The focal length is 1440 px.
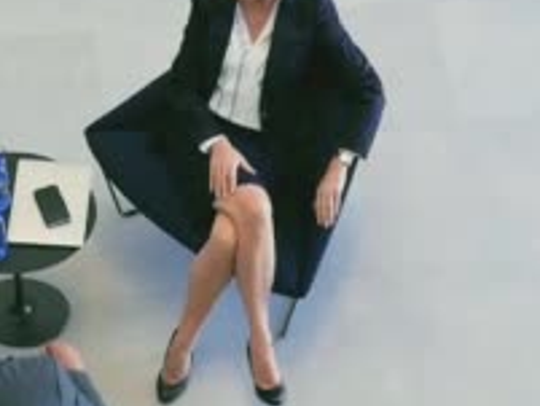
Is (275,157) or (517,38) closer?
(275,157)

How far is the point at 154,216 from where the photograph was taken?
3959 mm

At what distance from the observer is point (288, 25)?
153 inches

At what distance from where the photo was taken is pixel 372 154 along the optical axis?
4.57m

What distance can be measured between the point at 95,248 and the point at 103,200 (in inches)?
7.7

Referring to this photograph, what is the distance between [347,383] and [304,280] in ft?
1.28

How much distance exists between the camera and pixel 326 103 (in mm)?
4067

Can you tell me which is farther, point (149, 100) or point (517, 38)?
point (517, 38)

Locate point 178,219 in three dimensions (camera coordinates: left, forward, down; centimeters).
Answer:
(25, 393, 4)

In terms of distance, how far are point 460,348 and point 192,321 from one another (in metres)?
0.79

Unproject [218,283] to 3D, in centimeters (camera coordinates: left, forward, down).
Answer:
(14, 385, 22)

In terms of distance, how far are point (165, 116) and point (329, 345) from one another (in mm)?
801

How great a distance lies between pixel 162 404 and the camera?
13.0 feet

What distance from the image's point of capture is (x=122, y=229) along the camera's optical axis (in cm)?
438

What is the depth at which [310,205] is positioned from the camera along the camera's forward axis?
3969mm

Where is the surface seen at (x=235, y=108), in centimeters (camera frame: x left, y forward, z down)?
(10, 404, -26)

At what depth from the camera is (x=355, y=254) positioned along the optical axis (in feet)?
14.3

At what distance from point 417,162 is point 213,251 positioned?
103 cm

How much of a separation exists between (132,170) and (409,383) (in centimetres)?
97

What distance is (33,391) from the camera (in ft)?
9.36
